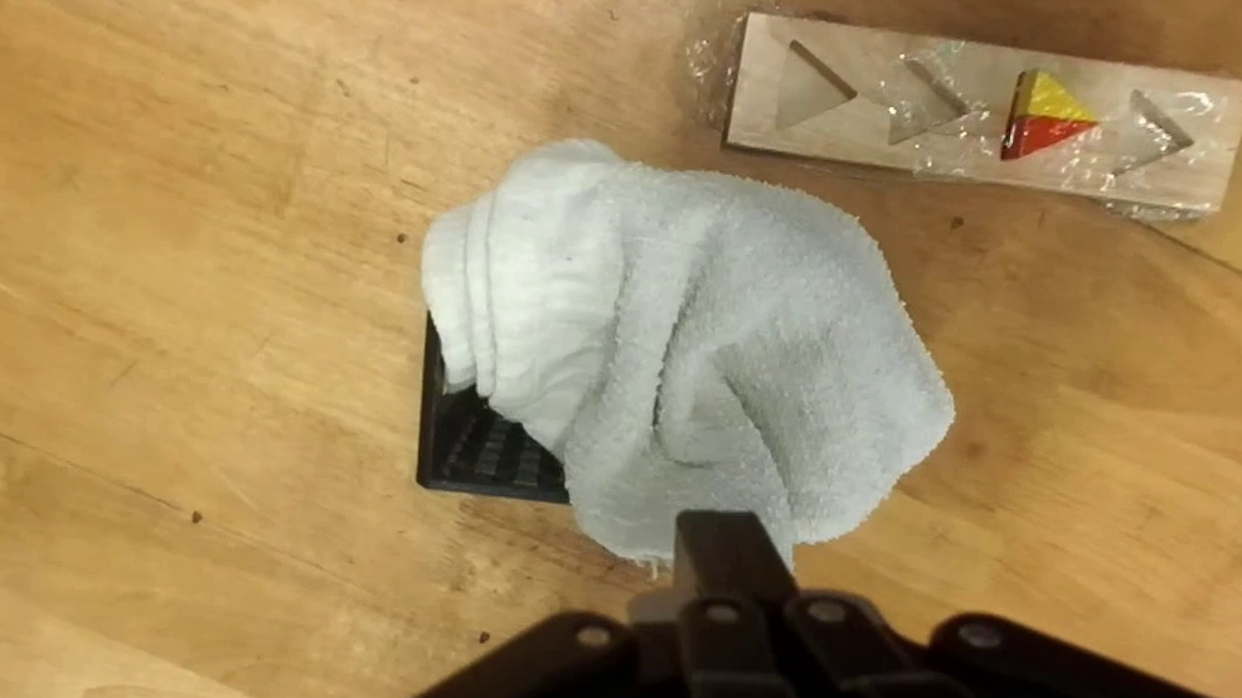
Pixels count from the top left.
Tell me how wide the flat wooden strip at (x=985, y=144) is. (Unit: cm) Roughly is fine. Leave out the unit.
5
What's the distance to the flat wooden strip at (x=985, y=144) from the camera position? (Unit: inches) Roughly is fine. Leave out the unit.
15
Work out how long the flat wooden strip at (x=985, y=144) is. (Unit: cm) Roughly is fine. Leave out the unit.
21
